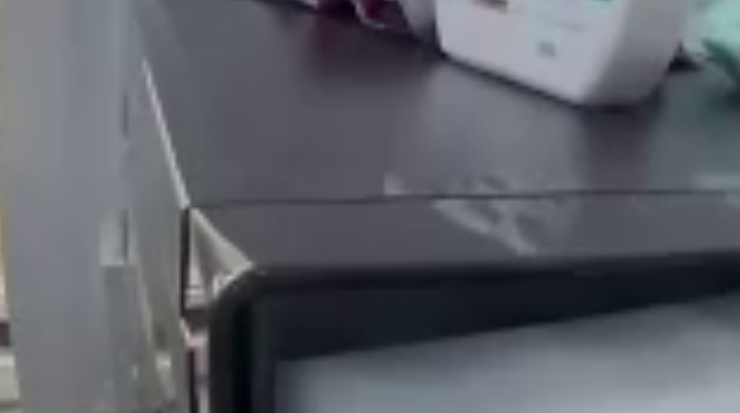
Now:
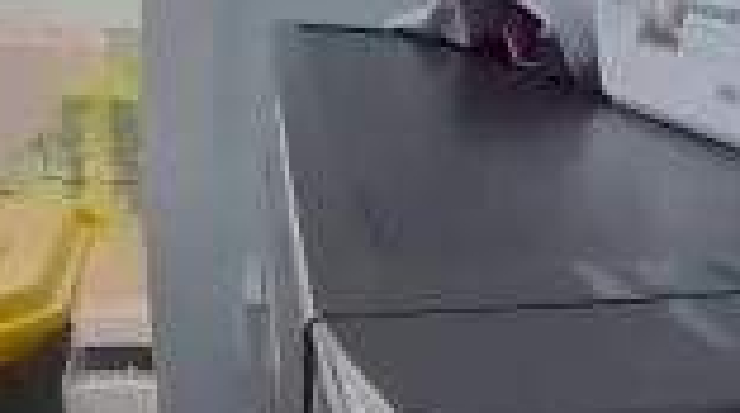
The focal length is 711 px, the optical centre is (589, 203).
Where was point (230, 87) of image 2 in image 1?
[82, 52]
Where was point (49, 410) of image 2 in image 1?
out of view
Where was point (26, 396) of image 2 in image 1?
out of view
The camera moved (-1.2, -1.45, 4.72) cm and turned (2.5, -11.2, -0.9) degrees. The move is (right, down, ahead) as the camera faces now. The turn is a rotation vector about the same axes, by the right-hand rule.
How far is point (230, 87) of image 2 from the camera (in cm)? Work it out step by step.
In image 1: (82, 52)
Lens distortion: too large to triangulate
Depth: about 86.0 cm
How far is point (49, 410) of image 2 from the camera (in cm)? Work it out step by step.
In image 1: out of view, so can't triangulate
Depth: about 59.0 cm
